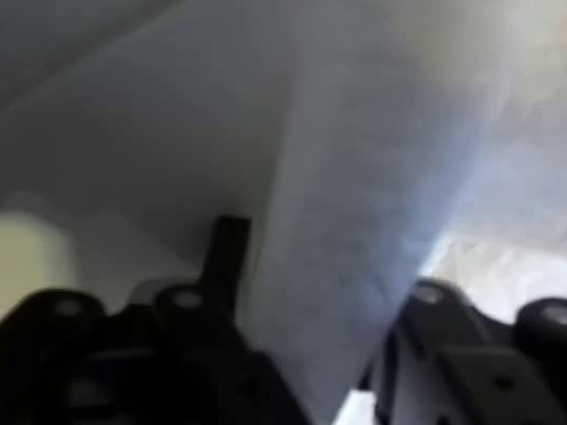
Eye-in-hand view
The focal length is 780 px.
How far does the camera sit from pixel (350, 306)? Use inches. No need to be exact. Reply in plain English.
The depth is 6 inches.
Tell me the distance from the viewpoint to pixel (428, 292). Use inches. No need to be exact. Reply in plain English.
Looks like 6 inches.
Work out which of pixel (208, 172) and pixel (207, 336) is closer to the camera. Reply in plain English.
That's pixel (207, 336).
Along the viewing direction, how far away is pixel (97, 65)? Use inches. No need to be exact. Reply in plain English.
5 inches.
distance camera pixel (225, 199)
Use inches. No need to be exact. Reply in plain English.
Close to 6 inches.
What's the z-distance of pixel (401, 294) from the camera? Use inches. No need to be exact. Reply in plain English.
About 6 inches from the camera.
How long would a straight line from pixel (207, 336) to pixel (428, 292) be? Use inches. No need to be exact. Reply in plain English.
roughly 2 inches
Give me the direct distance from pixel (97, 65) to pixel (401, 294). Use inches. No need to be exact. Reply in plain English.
That's roughly 3 inches.
